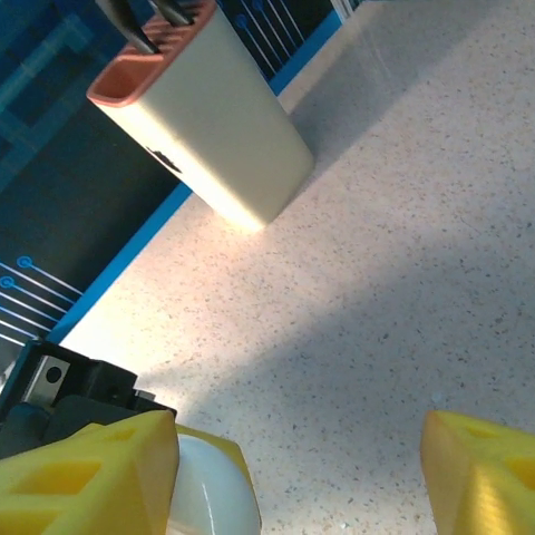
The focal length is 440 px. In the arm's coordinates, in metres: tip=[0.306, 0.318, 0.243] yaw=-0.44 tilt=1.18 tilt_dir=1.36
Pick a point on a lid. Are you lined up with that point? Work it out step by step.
Lid: at (133, 71)
Where the gripper would land if lowered straight down: below the image
Gap right in the image ~ -0.198 m
Gap up in the image ~ 0.390 m
Image right, in the arm's axes = (cos(yaw), sin(yaw)) = (cos(-0.44), sin(-0.44)) = (0.905, -0.426)
Image up, in the arm's axes = (-sin(yaw), cos(yaw)) = (0.426, 0.905)
Move = gap right * image right + gap up * image up = -0.198 * (0.905, -0.426) + 0.390 * (0.426, 0.905) = (-0.013, 0.437) m
New position = tip + move = (0.306, 0.318) + (-0.013, 0.437) = (0.293, 0.755) m
Distance to move = sqrt((-0.013)**2 + 0.437**2) = 0.437 m
Lined up (within 0.02 m)? 0.437 >= 0.02, so no
